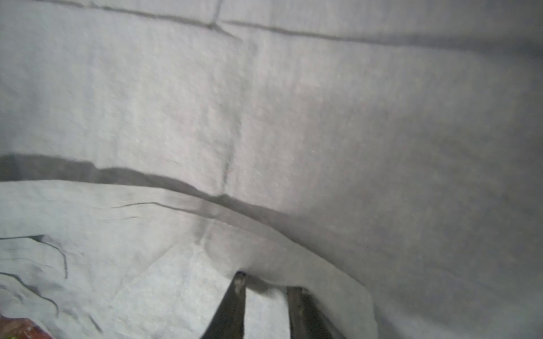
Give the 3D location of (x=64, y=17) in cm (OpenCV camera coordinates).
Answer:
(-13.4, -9.7, 12.8)

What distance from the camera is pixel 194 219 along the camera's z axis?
0.361ft

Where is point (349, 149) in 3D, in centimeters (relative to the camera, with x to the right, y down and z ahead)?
(4.0, -0.9, 8.9)

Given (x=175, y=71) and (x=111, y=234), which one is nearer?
(x=175, y=71)

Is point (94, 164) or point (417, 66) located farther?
point (94, 164)

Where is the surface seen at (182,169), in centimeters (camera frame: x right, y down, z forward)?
(-5.0, -0.1, 11.7)

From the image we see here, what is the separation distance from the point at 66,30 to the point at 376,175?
21.1 cm

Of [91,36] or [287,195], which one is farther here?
[91,36]

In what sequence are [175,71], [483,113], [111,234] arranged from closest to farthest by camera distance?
[483,113] → [175,71] → [111,234]

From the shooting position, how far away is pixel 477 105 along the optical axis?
0.240 ft

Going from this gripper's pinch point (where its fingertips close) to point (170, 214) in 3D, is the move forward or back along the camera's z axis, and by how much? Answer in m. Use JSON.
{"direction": "forward", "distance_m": 0.021}

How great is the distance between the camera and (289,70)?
90 millimetres

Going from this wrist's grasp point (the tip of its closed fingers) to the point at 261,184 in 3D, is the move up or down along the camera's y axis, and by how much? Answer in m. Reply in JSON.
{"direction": "up", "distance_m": 0.044}

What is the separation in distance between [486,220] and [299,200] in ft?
0.248

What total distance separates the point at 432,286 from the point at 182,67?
6.33 inches

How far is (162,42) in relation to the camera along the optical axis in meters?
0.108

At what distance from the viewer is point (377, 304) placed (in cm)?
9.5

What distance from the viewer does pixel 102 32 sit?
4.74 inches

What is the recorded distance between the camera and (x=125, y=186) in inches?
4.90

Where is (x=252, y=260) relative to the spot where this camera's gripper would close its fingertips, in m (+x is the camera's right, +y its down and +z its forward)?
(-0.005, -0.007, 0.004)

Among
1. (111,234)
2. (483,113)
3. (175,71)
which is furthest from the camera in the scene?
(111,234)

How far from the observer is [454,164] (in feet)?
0.257

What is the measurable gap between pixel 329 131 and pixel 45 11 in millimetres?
207

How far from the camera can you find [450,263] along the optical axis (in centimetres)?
8.3

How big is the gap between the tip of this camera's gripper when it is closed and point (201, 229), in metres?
0.042

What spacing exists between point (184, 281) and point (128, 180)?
0.242 feet

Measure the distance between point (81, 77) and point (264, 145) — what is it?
13.8 centimetres
